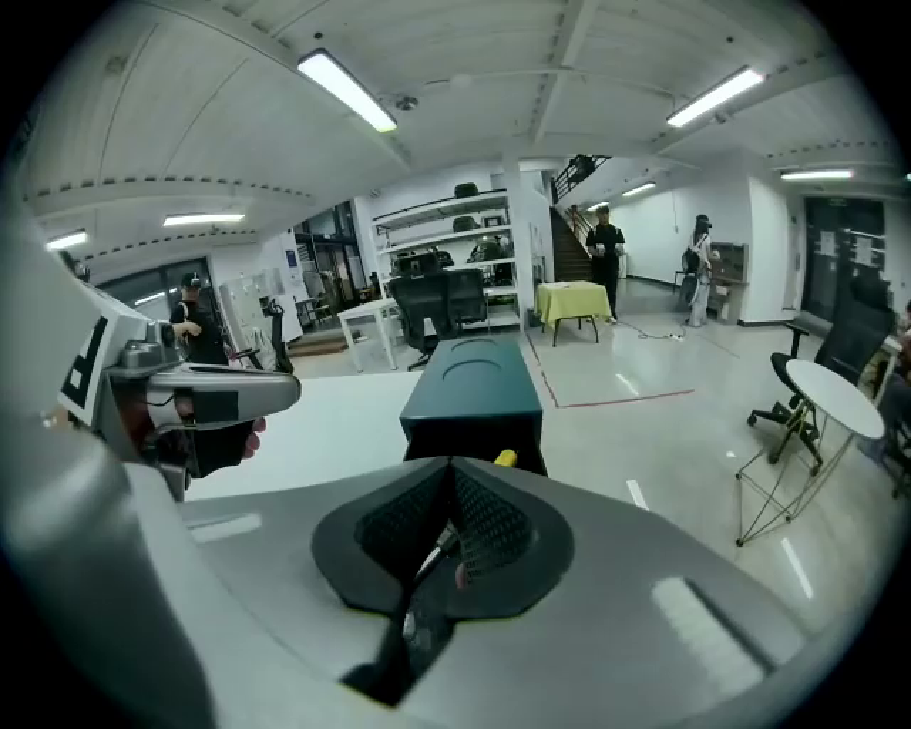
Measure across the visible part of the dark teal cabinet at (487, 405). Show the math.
Physical span ≈ 15.0 cm
Opposite edges: (404, 405), (540, 405)
Span in pixels = 540 - 404 = 136 px
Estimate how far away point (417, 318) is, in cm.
182.3
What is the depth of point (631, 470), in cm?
87.0
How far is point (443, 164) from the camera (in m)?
2.684
